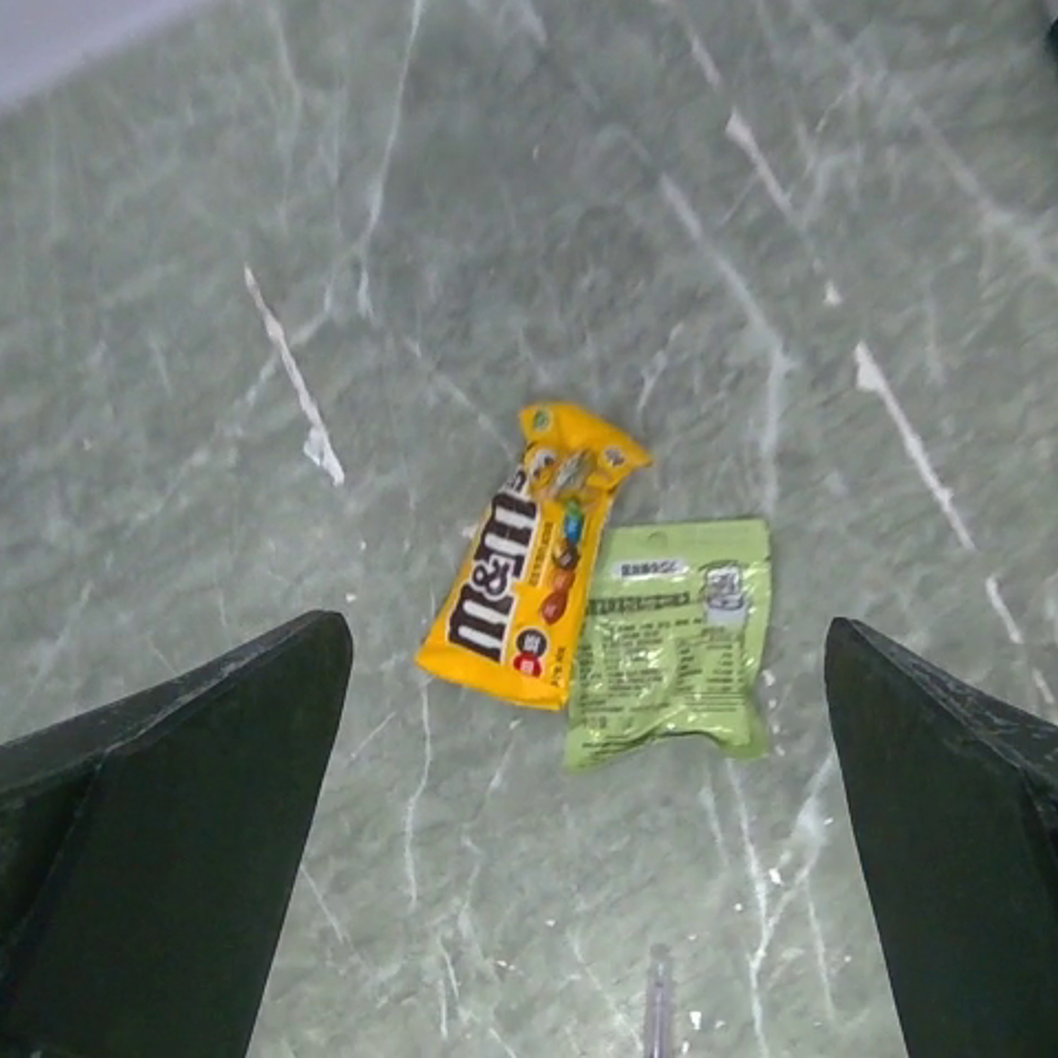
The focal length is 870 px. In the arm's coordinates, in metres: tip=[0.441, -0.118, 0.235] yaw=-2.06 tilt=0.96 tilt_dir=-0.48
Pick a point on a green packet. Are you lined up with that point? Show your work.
Green packet: pixel (677, 605)
Spot straight below the gripper: (645, 627)
Offset right in the picture ≈ 0.014 m
Offset up in the picture ≈ 0.008 m
Picture right, in the arm's axes = (cos(yaw), sin(yaw)) = (cos(-2.06), sin(-2.06)) = (-0.470, -0.883)
Picture up, in the arm's axes = (-sin(yaw), cos(yaw)) = (0.883, -0.470)
Move = offset right × picture right + offset up × picture up = 0.014 × (-0.470, -0.883) + 0.008 × (0.883, -0.470) = (0.000, -0.016) m
Goal = tip + move = (0.441, -0.118) + (0.000, -0.016) = (0.441, -0.134) m
Distance to move = √(0.000² + (-0.016)²) = 0.016 m
Lined up (within 0.02 m)? 0.016 < 0.02, so yes
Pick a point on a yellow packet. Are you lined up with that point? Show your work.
Yellow packet: pixel (505, 633)
Spot straight below the gripper: (645, 627)
Offset right in the picture ≈ -0.055 m
Offset up in the picture ≈ -0.002 m
Picture right, in the arm's axes = (cos(yaw), sin(yaw)) = (cos(-2.06), sin(-2.06)) = (-0.470, -0.883)
Picture up, in the arm's axes = (-sin(yaw), cos(yaw)) = (0.883, -0.470)
Move = offset right × picture right + offset up × picture up = -0.055 × (-0.470, -0.883) + (-0.002) × (0.883, -0.470) = (0.024, 0.050) m
Goal = tip + move = (0.441, -0.118) + (0.024, 0.050) = (0.465, -0.068) m
Distance to move = √(0.024² + 0.050²) = 0.055 m
Lined up (within 0.02 m)? 0.055 ≥ 0.02, so no
